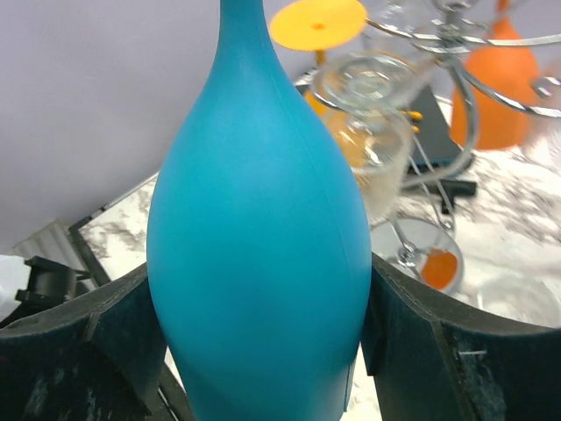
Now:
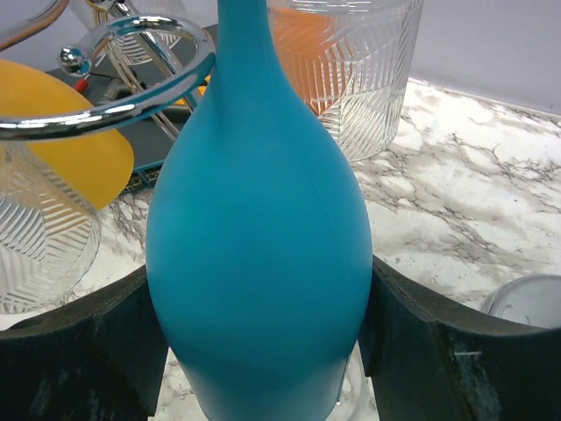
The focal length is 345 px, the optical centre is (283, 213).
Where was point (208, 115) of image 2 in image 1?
moved
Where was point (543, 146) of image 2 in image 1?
out of view
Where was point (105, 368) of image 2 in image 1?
on the gripper
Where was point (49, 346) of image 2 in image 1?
on the gripper
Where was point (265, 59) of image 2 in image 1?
moved
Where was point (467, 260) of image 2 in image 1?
out of view
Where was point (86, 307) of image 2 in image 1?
on the gripper
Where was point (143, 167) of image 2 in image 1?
hidden
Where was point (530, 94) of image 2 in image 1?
out of view
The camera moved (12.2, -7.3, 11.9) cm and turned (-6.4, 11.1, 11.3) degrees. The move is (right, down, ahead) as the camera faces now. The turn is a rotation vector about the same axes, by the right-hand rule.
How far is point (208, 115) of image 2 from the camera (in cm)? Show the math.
Match in image 1: it moved, so can't triangulate
Depth ≈ 7.6 cm
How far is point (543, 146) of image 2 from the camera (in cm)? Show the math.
Match in image 1: out of view, so can't triangulate
Depth ≈ 43.5 cm
